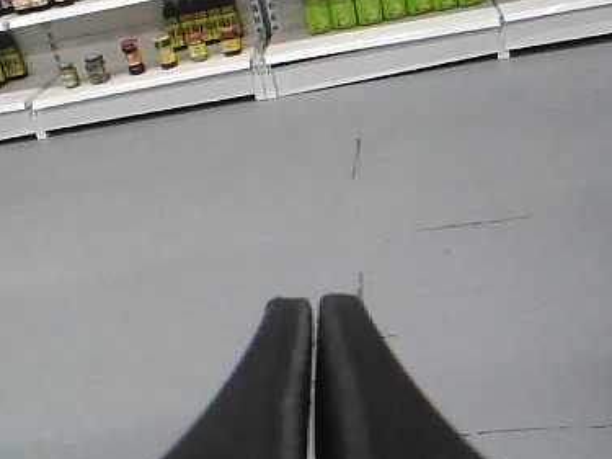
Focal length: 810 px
### Estimate the distance between the camera and the spot at (126, 131).
Approximately 300 cm

### I'd like the distance from the camera to the spot at (583, 438).
Approximately 139 cm

### Give an estimate of the distance between the spot at (126, 131) and the spot at (159, 178).
Approximately 42 cm

### Estimate the camera's range to the spot at (119, 191).
Approximately 264 cm

### Estimate the camera's range to the spot at (508, 440).
Approximately 142 cm

### which is nearer, the spot at (159, 178) or the spot at (487, 293)
The spot at (487, 293)

### What distance separates the spot at (2, 334) from the camera?
Approximately 203 cm

